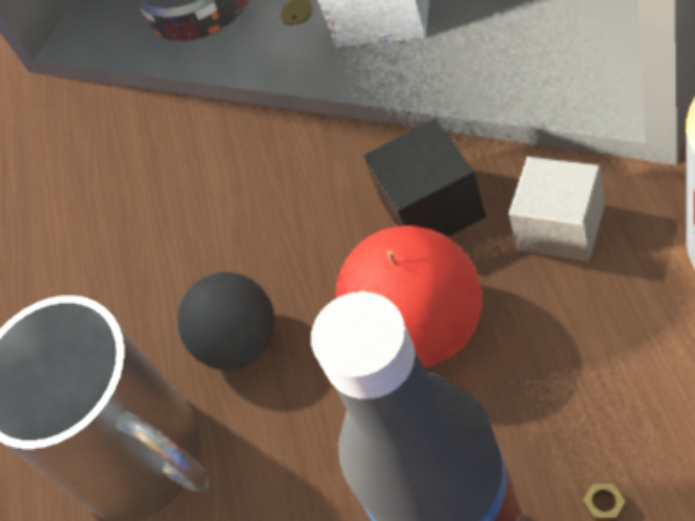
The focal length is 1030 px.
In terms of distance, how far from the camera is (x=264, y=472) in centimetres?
57.4

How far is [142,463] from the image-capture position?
0.538 meters

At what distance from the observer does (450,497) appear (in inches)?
15.48

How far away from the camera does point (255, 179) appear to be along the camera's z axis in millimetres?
685

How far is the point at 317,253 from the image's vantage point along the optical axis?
25.28 inches

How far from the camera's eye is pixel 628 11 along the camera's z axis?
0.661 meters

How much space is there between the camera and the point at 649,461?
0.532 m

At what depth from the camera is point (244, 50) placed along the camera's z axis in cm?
73.0

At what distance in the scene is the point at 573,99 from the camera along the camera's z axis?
0.636m
